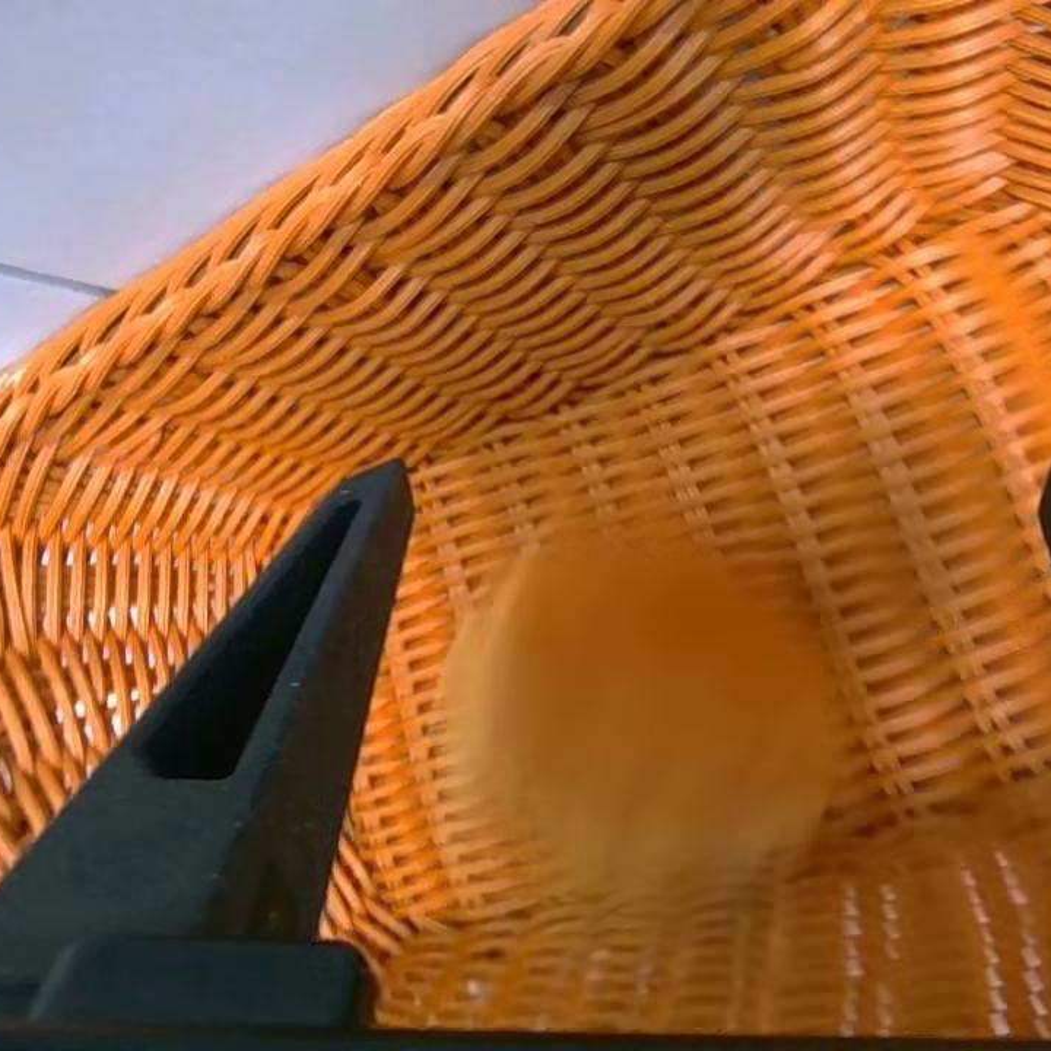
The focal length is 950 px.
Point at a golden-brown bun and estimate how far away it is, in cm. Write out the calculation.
Position in the image: (640, 714)
Edges: (647, 539), (647, 918)
Size in the image = 918 - 539 = 379 px
Actual size ≈ 9.0 cm
Distance = focal length * actual size / size in the image = 950 * 9.0 / 379 = 22.6 cm
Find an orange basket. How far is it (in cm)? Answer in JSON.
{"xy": [867, 221], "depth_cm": 20.0}
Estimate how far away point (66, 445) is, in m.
0.209
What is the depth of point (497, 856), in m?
0.247
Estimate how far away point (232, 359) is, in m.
0.199
